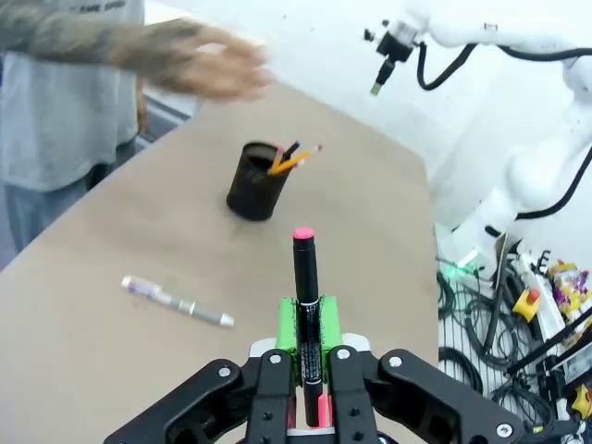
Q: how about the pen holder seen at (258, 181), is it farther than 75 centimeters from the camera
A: no
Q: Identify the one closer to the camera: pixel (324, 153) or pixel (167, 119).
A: pixel (324, 153)
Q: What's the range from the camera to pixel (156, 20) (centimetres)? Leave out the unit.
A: 111.2
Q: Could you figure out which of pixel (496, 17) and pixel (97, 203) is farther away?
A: pixel (496, 17)
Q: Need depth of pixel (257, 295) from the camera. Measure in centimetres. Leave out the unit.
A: 43.2
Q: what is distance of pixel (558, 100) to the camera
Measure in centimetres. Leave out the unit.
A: 140.1
